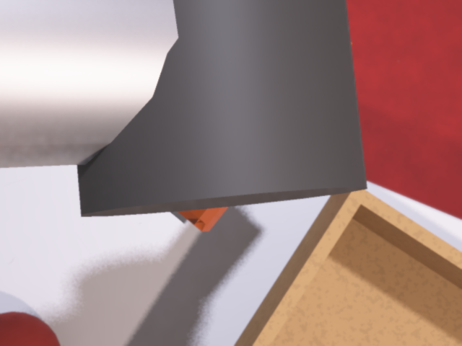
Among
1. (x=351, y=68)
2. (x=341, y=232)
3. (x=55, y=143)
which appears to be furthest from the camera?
(x=341, y=232)

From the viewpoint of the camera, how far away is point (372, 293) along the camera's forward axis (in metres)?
0.62

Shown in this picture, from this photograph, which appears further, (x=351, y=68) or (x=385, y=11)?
(x=385, y=11)

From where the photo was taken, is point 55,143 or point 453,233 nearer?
point 55,143

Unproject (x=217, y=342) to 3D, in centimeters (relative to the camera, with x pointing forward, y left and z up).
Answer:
(61.6, 1.2, -14.9)

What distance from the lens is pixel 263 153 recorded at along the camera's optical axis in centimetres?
17.2

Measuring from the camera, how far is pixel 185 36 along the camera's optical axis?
17.4cm

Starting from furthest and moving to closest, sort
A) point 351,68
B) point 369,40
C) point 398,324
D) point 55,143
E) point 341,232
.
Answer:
point 369,40, point 398,324, point 341,232, point 351,68, point 55,143

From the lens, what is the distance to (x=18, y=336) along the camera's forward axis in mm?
551

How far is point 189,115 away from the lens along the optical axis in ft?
0.57

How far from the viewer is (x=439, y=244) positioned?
19.80 inches

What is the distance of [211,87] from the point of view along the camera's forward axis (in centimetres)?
17.3

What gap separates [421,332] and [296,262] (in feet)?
0.48

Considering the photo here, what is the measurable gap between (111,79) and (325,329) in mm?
486

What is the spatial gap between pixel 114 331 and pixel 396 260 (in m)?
0.26

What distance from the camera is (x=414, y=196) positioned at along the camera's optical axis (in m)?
1.43

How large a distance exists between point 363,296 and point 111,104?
0.48 m

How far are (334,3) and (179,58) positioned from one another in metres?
0.05

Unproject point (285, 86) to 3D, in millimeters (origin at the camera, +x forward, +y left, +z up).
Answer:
(177, -14, 22)

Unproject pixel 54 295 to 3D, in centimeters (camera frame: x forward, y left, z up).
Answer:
(61.9, 15.6, -10.9)

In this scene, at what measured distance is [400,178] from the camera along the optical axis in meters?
1.43

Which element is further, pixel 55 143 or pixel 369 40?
pixel 369 40
